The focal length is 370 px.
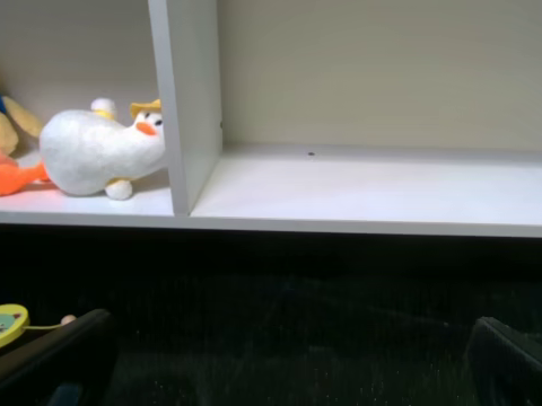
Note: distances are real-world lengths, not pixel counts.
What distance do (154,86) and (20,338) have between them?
0.290 metres

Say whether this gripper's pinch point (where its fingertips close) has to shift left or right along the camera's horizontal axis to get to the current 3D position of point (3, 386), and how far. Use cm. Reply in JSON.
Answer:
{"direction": "left", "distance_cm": 5.2}

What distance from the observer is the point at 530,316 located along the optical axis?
32.2 cm

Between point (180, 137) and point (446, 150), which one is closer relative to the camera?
point (180, 137)

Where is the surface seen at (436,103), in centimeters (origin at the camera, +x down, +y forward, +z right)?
(-12.5, 45.2, 20.8)

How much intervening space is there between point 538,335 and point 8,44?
0.617m

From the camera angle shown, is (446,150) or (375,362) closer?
(375,362)

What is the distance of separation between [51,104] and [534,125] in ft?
1.988

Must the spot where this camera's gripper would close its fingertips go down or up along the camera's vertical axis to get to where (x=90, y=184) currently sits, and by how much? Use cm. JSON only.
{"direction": "up", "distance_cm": 4.8}

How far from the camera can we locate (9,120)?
437 millimetres

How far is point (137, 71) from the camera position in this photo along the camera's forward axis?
1.437 ft

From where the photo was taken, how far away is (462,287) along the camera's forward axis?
36.0 cm

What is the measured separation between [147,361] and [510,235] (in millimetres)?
324

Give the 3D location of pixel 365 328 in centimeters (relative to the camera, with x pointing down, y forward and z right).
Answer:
(11.0, 31.8, 8.3)

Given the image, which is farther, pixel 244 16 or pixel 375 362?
pixel 244 16

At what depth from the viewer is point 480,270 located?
1.251 feet

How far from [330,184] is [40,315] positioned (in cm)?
29.9

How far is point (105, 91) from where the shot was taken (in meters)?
0.451

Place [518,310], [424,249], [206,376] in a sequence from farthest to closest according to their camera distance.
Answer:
[424,249] > [518,310] > [206,376]

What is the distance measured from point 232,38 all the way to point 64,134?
0.214 metres

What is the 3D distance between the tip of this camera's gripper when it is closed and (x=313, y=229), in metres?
0.222

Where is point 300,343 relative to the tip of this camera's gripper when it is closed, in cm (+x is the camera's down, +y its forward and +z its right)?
(8.6, 20.8, 1.9)

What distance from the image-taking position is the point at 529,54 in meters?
0.420

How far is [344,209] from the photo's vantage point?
1.093 ft

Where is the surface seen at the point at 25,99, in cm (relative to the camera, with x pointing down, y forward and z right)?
(-12.4, 46.0, -29.4)

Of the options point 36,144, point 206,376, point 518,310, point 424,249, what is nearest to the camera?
point 206,376

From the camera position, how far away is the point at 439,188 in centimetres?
37.2
